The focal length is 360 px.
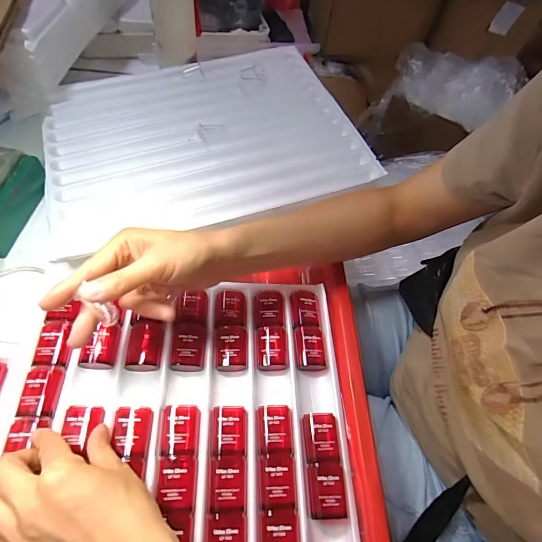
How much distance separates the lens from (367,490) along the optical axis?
322mm

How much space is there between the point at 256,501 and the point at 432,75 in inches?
45.78

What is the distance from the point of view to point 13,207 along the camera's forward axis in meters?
0.41

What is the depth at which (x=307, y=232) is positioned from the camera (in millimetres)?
348

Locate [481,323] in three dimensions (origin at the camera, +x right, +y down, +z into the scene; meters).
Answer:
(0.167, 0.042, 0.284)

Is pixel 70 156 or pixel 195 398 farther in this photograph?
pixel 70 156

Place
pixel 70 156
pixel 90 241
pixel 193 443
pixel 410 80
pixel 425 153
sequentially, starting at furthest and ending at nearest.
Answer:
pixel 410 80 > pixel 425 153 > pixel 70 156 > pixel 90 241 > pixel 193 443

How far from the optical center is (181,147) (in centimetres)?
45.8

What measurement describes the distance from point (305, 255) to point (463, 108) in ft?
3.03

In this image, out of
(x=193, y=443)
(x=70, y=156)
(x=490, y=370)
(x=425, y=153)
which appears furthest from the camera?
(x=425, y=153)

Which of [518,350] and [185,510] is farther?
[185,510]

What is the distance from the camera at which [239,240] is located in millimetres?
307

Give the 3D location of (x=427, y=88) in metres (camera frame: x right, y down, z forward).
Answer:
(0.455, -0.530, 1.042)

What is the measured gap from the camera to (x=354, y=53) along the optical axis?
142.6cm

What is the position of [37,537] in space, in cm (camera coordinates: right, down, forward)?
(-14.0, 16.1, 21.6)

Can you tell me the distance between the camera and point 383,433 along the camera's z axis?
0.40 metres

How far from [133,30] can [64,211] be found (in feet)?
1.34

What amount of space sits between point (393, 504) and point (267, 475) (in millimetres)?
170

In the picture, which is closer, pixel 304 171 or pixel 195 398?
pixel 195 398

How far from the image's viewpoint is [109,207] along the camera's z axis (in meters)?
0.41

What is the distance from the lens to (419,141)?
108.9 cm

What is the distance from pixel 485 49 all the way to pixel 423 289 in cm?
145.4

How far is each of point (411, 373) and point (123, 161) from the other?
1.399 ft
